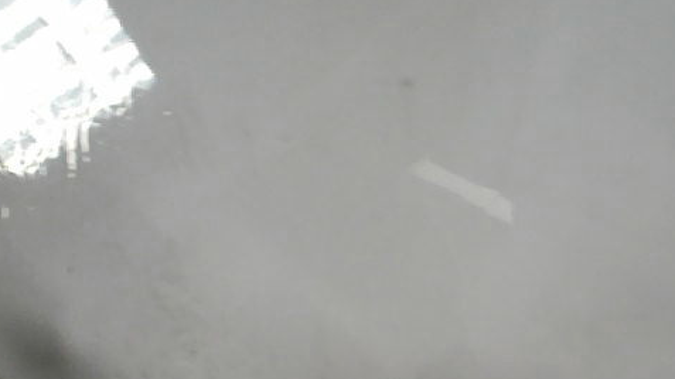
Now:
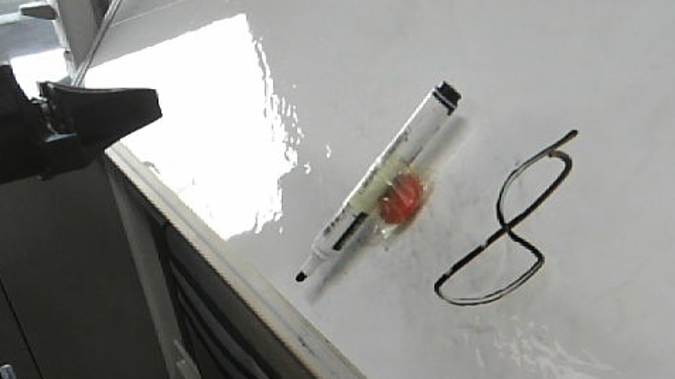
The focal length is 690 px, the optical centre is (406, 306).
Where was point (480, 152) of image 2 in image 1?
out of view
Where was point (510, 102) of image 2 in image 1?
[343, 328]
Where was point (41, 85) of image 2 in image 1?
out of view
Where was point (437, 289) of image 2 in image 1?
out of view
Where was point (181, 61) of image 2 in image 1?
out of view
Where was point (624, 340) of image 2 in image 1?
out of view
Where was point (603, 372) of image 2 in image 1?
out of view
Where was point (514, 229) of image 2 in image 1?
out of view
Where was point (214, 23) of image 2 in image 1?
out of view
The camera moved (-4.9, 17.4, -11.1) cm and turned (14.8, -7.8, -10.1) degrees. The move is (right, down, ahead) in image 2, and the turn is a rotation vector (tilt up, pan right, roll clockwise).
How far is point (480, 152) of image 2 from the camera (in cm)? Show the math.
Match in image 1: out of view, so can't triangulate
Estimated depth ≈ 35.7 cm
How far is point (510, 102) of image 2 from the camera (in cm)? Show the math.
Match in image 1: (343, 328)
Lens distortion: small
With the camera's turn undone = (343, 328) rotated by (-14.8, 7.8, 10.1) degrees = (417, 507)
Parallax in y = 507 - 102 = 405 px
Pixels from centre = 507 - 306 = 201 px
Depth = (focal length * move down - pixels from centre * move ahead) / parallax = (690 * 17.4 - 201 * (-11.1)) / 405 = (12006 - (-2231.1)) / 405 = 14237.1 / 405 = 35.2 cm
